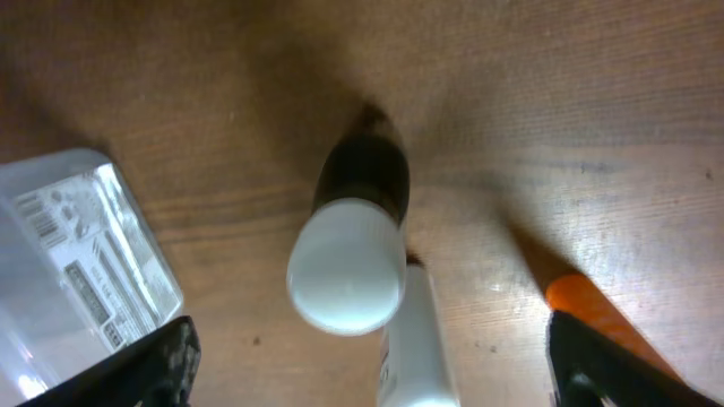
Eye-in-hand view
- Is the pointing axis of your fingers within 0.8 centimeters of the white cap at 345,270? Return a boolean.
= false
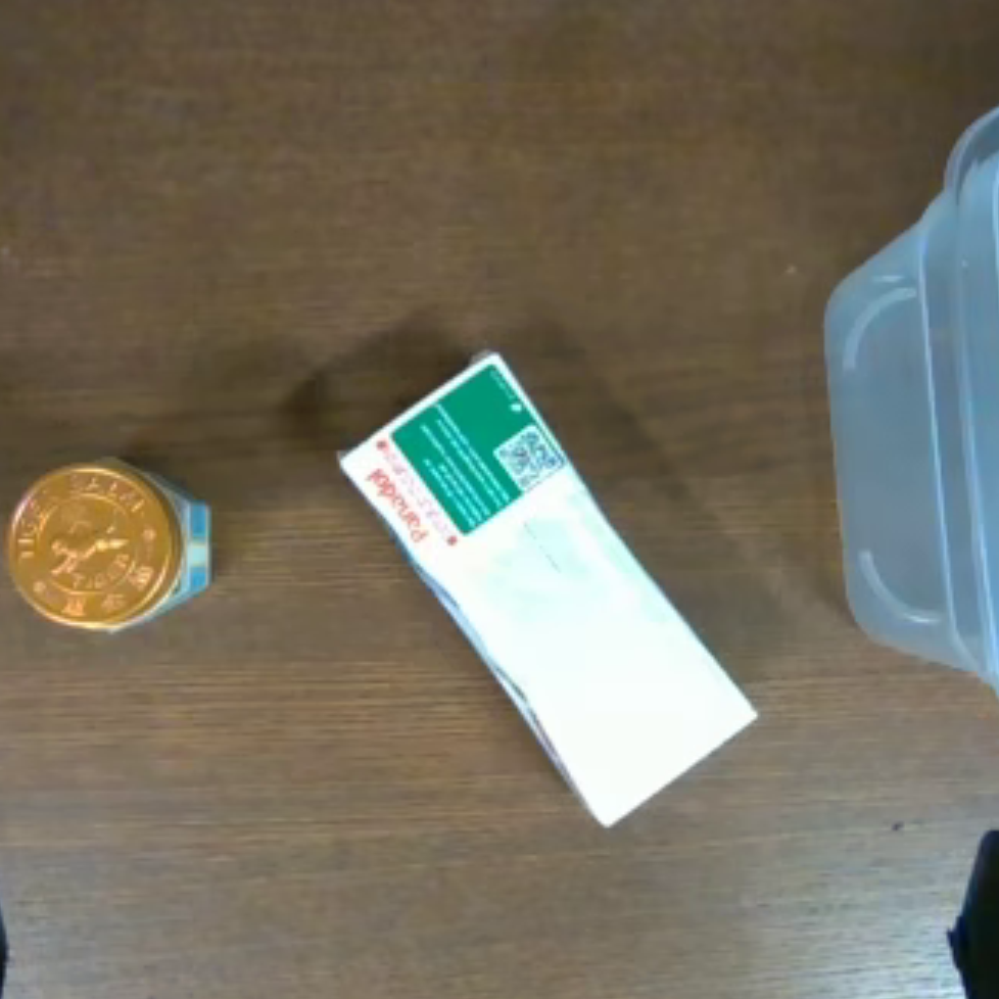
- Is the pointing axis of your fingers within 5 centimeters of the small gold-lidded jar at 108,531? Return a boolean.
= false
